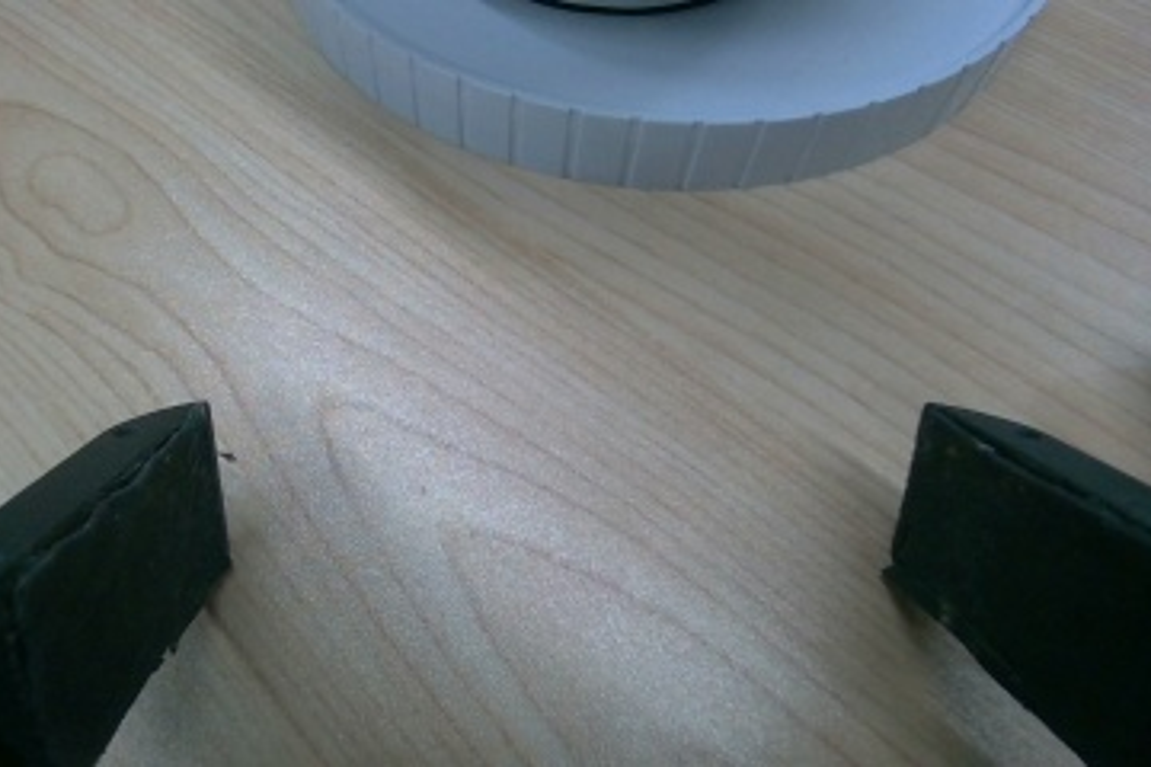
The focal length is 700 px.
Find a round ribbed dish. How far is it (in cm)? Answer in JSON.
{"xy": [730, 94], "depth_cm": 11.7}
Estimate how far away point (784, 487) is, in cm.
10.0
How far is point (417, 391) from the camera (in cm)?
10.7
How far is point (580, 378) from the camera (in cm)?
10.8
